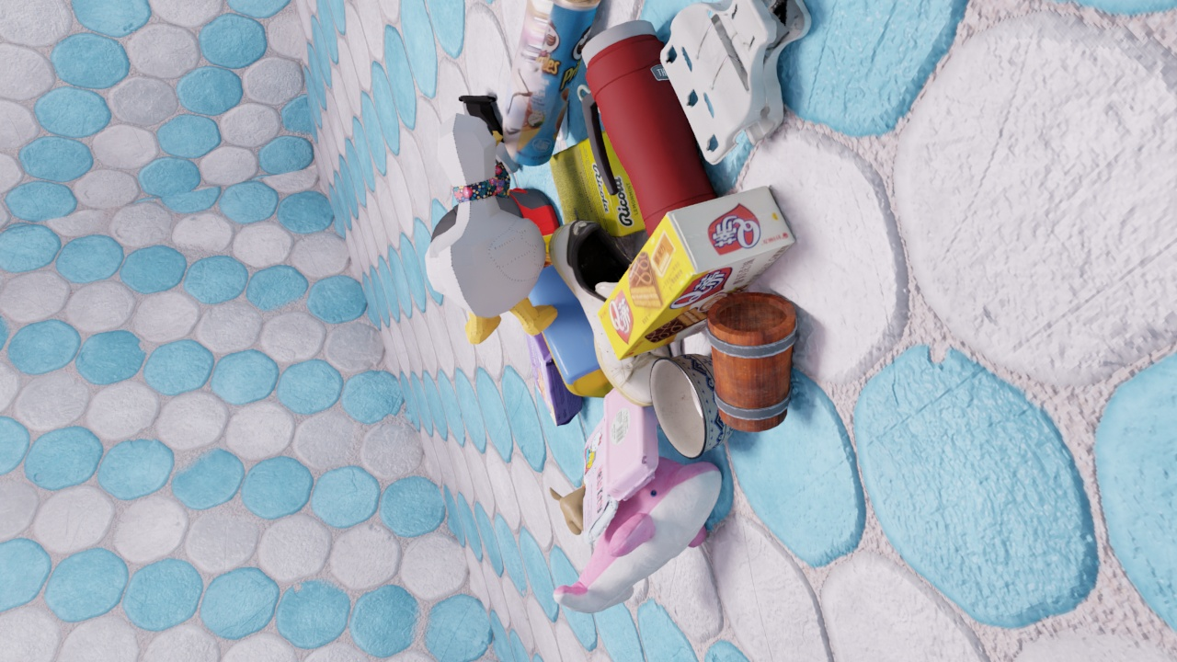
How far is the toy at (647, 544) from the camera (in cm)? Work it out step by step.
Opposite edges: (712, 464), (575, 611)
True size ≈ 24.8 cm
Size in the image = sqrt((712 - 575)^2 + (611 - 464)^2) = 201 px
Focal length ≈ 840 px
Distance from the camera = focal length * true size / size in the image = 840 * 24.8 / 201 = 103.6 cm
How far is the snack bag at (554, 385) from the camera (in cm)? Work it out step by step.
Opposite edges: (526, 336), (569, 422)
True size ≈ 14.9 cm
Size in the image = sqrt((569 - 526)^2 + (422 - 336)^2) = 96 px
Distance from the camera = focal length * true size / size in the image = 840 * 14.9 / 96 = 130.4 cm
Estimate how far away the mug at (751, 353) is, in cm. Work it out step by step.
Opposite edges: (751, 292), (751, 431)
True size ≈ 13.4 cm
Size in the image = 431 - 292 = 139 px
Distance from the camera = focal length * true size / size in the image = 840 * 13.4 / 139 = 81.0 cm
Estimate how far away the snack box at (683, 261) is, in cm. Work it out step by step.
Opposite edges: (602, 327), (774, 197)
True size ≈ 21.2 cm
Size in the image = sqrt((774 - 602)^2 + (327 - 197)^2) = 216 px
Distance from the camera = focal length * true size / size in the image = 840 * 21.2 / 216 = 82.4 cm
